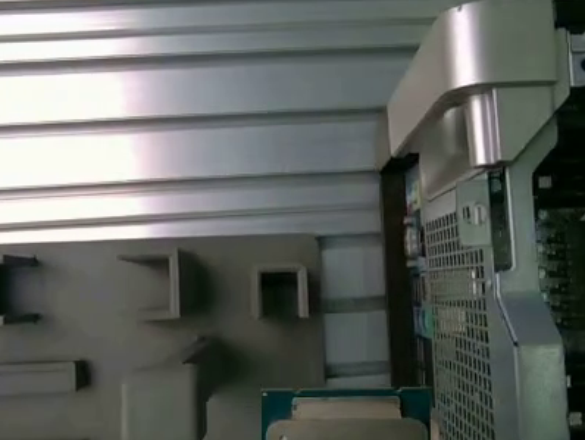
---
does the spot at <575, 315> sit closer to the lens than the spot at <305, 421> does no
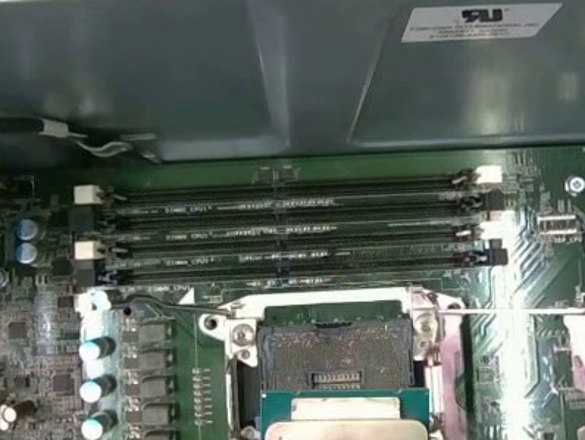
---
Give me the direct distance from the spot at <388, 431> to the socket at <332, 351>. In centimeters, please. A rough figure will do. approx 7 cm
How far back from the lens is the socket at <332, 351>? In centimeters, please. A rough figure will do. About 22 cm.
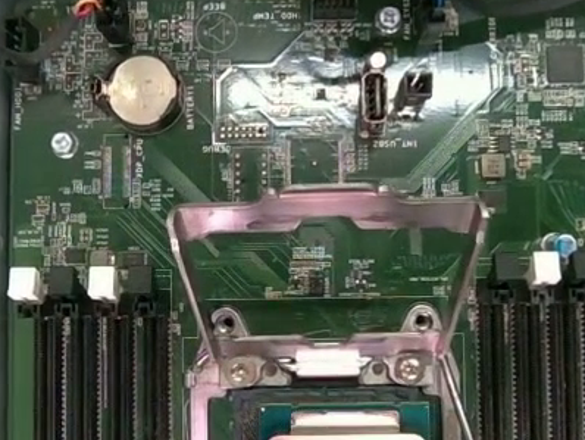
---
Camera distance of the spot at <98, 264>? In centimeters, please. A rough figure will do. Its depth is about 17 cm.
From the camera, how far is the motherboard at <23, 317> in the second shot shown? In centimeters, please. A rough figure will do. 23 cm, roughly.
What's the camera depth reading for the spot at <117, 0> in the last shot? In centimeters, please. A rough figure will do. It's 17 cm away.
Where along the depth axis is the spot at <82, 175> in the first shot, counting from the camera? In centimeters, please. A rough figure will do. Close to 37 cm.
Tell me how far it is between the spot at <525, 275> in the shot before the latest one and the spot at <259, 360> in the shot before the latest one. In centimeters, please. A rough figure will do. Just about 11 cm.
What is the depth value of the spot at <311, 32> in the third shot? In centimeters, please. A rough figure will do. Around 17 cm.
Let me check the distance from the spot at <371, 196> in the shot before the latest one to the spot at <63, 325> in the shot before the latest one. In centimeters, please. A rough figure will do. Just about 13 cm.
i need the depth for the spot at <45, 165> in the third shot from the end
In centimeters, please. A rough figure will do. Depth: 37 cm.
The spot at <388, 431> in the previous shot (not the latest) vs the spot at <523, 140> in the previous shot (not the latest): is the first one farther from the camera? no
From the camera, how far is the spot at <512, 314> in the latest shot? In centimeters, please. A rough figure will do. 16 cm from the camera.
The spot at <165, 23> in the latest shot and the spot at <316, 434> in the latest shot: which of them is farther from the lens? The spot at <165, 23> in the latest shot, by depth.
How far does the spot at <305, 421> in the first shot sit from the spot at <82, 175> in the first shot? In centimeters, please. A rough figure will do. ~27 cm
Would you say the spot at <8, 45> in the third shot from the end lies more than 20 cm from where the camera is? yes
